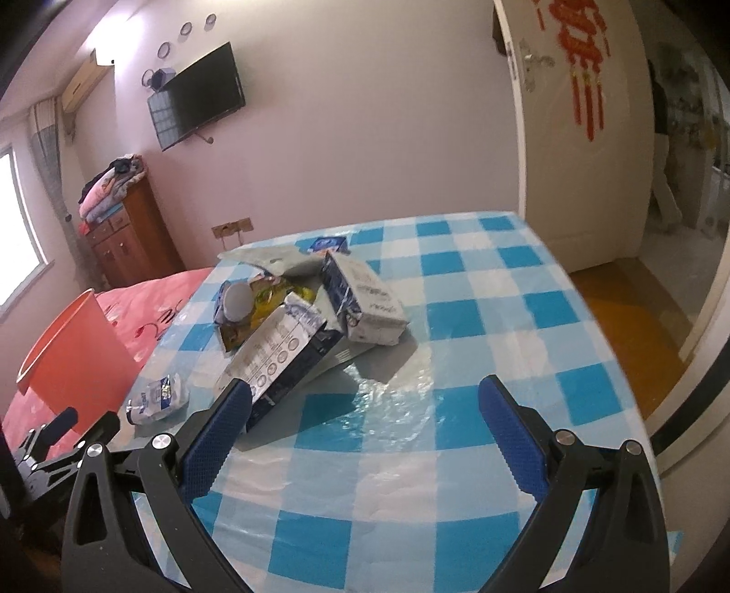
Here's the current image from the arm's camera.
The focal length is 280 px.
From where the picture was taken, point x=398, y=505 is about sixteen centimetres away.
The vector from point x=190, y=184 to point x=300, y=460 has a length of one hundred ninety-three centimetres.
In this image, point x=386, y=352 is behind point x=420, y=433 by roughly seven centimetres.
By my estimate, point x=300, y=460 is twenty centimetres from the camera.
